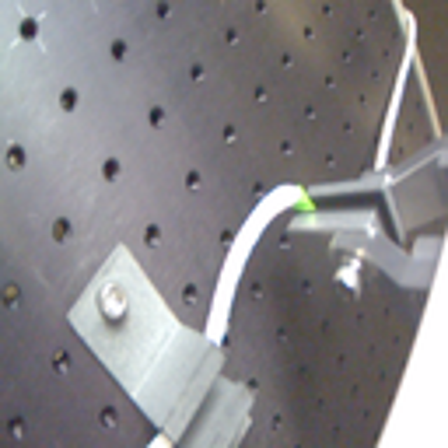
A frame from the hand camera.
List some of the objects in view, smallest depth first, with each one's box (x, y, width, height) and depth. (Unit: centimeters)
1. silver screw: [98, 284, 32, 38], 12.1 cm
2. gray metal bracket: [66, 245, 186, 203], 12.5 cm

